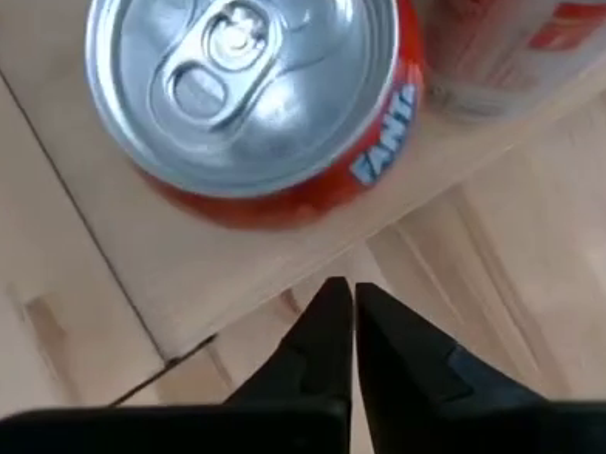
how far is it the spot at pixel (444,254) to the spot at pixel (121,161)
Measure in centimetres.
Approx. 15.4 centimetres
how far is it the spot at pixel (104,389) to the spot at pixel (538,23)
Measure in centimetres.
Approx. 25.5 centimetres
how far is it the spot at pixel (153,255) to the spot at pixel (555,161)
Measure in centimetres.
Approx. 18.9 centimetres
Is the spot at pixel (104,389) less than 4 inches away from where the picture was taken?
Nope
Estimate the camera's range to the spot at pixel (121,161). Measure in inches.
Approx. 8.5 inches
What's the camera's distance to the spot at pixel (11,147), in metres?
Approx. 0.271 metres
